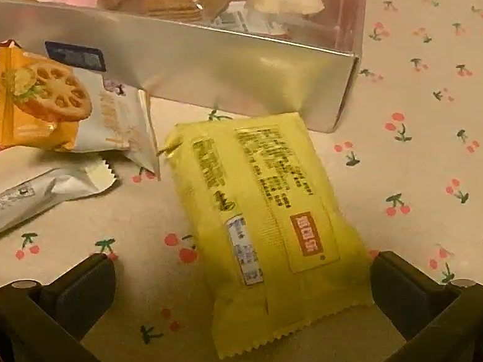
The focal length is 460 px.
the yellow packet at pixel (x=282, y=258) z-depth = 14.4cm
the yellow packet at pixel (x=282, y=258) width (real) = 5.1cm
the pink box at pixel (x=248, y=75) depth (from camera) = 19.4cm
